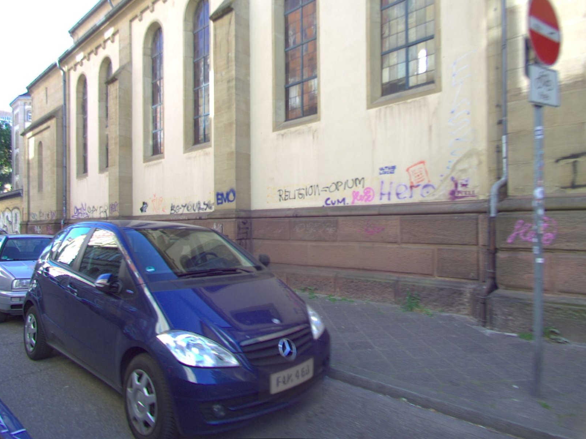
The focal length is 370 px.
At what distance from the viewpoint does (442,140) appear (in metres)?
5.98

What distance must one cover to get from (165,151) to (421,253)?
329 inches

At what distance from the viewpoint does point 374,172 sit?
22.1 ft

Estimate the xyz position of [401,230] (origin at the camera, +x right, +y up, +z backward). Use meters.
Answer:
(1.83, -0.18, -6.24)

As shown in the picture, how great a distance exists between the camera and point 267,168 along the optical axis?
331 inches

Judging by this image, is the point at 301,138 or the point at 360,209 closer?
the point at 360,209

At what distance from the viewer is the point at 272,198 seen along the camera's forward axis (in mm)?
8332

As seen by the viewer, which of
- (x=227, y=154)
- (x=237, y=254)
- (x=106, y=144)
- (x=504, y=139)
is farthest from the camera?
(x=106, y=144)

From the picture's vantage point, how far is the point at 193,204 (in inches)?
402

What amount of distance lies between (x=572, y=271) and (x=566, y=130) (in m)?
1.66

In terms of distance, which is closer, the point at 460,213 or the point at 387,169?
the point at 460,213

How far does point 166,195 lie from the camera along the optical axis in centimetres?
1119

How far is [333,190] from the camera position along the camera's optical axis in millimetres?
7257

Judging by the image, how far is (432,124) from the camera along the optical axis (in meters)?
6.12

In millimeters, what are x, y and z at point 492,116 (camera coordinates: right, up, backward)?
(2913, 1465, -5478)

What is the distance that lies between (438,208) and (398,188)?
79 cm

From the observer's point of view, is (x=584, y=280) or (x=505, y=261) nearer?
(x=584, y=280)

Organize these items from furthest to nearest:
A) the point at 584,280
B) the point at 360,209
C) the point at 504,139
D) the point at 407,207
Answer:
the point at 360,209 → the point at 407,207 → the point at 504,139 → the point at 584,280

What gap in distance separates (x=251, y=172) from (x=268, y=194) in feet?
2.57

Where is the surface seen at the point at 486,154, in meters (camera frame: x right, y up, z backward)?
(2.87, 0.93, -5.54)

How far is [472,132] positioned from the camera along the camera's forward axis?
5.68 meters

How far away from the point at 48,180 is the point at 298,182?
15.1 meters

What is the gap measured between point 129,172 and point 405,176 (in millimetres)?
9848
